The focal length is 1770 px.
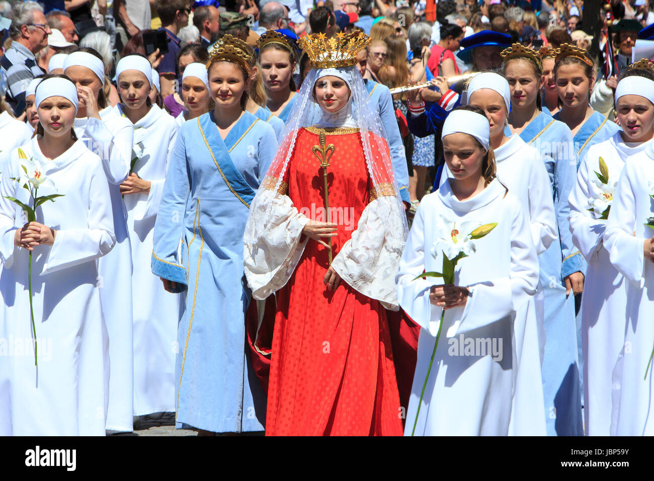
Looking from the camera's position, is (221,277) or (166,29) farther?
(166,29)

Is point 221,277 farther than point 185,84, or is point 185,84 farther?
point 185,84

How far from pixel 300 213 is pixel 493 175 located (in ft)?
6.51

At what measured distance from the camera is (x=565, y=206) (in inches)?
435

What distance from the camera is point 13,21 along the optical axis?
16.9 m

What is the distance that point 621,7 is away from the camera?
917 inches

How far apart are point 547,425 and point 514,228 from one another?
2.89 m

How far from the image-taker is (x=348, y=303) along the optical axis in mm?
10187

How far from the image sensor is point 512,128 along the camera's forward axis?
11.5 metres

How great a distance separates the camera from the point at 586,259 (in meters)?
10.2

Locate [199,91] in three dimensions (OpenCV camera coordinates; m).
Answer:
(-0.97, -1.13, 13.44)

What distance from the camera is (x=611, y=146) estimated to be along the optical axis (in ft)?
34.4

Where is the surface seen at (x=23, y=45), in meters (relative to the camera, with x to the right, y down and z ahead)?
(-2.83, -1.83, 16.52)

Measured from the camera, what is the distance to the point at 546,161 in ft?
36.3

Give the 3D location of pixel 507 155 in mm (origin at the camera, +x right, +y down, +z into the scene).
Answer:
(1012, -474, 9891)

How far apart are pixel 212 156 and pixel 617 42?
721 cm

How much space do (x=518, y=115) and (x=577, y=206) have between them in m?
1.24

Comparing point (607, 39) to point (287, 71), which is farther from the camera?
point (607, 39)

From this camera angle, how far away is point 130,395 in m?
12.0

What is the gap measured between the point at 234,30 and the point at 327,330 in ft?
31.8
